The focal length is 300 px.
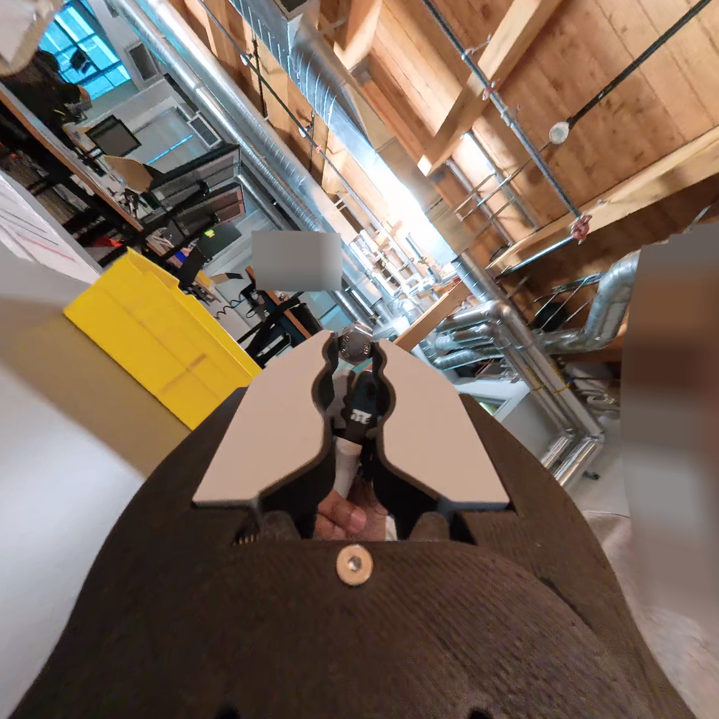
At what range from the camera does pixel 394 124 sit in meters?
3.174

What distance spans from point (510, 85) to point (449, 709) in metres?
3.244

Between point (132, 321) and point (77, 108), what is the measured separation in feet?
16.428

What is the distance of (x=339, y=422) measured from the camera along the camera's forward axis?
0.793 ft

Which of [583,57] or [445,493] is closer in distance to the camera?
[445,493]

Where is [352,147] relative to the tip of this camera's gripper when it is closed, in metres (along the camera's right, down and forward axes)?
(-0.065, -1.923, 2.608)

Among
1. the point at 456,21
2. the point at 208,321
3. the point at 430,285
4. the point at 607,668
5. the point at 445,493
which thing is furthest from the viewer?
the point at 430,285

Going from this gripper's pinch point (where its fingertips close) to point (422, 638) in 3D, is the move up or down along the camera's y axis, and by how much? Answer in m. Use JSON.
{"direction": "down", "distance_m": 0.048}

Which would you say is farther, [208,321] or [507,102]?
[507,102]

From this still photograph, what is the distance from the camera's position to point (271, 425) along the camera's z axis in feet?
0.267

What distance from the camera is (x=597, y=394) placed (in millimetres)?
2962

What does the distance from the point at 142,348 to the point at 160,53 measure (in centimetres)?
741.3

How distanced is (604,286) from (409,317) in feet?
8.282

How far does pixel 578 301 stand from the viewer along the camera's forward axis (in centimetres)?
295.6

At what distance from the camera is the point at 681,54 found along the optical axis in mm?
1579

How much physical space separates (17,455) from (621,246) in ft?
10.981

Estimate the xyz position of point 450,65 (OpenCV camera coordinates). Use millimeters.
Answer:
(744, -2397, 2461)

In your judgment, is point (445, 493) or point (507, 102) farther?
point (507, 102)

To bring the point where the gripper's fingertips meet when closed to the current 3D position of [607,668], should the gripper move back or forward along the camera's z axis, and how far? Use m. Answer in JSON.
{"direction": "back", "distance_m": 0.105}

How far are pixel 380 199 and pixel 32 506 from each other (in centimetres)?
473.0

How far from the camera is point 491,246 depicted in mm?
3349

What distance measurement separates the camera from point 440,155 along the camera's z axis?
8.829 ft

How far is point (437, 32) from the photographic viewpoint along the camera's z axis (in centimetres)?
237.7

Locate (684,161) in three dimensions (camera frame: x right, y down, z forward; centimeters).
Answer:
(171.8, -104.7, 159.3)

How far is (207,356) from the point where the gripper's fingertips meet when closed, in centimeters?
29.8

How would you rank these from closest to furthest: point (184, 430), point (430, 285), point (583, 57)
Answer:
1. point (184, 430)
2. point (583, 57)
3. point (430, 285)

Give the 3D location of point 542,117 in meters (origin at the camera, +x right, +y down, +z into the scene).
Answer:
(1.355, -1.789, 2.230)
